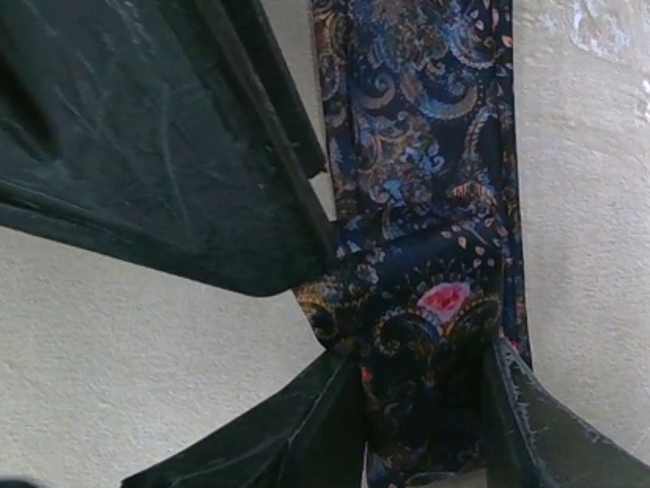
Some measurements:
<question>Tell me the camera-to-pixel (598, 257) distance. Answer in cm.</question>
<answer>14.8 cm.</answer>
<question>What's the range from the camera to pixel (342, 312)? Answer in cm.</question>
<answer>13.6 cm.</answer>
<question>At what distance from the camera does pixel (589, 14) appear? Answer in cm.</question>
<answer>15.1 cm.</answer>
